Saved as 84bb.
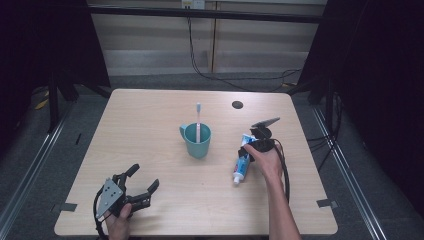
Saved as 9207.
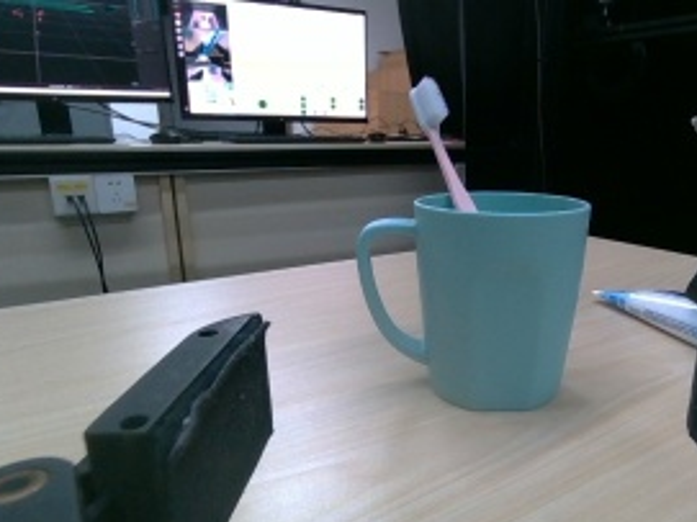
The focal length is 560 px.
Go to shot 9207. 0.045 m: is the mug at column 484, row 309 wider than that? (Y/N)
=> Y.
